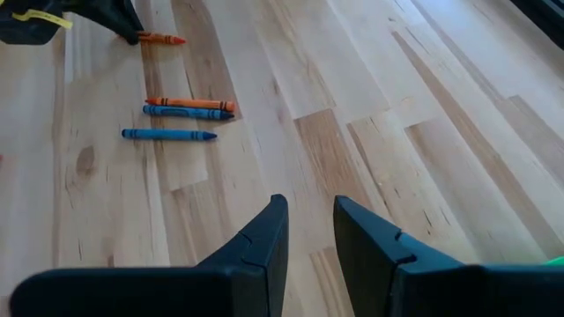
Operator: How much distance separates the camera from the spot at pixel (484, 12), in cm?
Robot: Approx. 30.9 cm.
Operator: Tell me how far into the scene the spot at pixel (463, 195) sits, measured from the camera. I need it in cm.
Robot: Approx. 22.7 cm.
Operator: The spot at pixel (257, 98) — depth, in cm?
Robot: Approx. 28.4 cm.
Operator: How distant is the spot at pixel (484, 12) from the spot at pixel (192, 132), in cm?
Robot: Approx. 33.4 cm.
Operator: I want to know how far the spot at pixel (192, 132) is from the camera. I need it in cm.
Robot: Approx. 26.4 cm.
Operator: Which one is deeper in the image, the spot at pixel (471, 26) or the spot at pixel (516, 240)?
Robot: The spot at pixel (471, 26).
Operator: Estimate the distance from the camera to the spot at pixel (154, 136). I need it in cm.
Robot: Approx. 27.0 cm.
